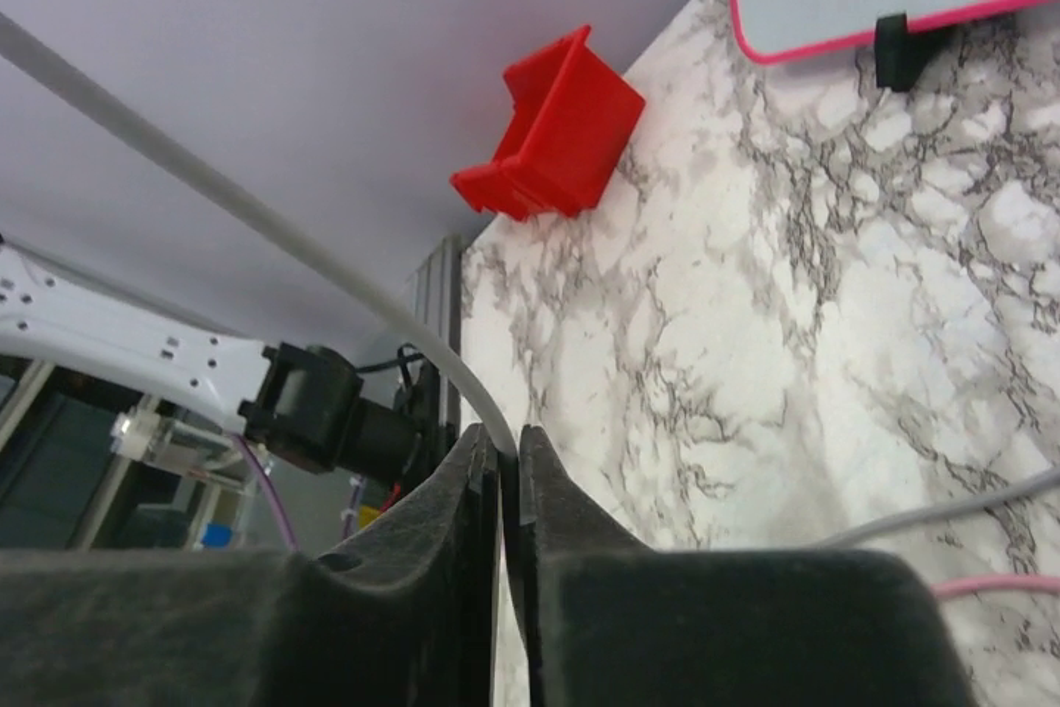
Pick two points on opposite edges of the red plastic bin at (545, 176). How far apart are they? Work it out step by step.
True span ~ 15.5 cm
Opposite edges: (511, 216), (592, 54)
Span in pixels = sqrt((592 - 511)**2 + (216 - 54)**2) = 181 px
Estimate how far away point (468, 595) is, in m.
0.084
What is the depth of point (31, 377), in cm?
201.3
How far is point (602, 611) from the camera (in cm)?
3.1
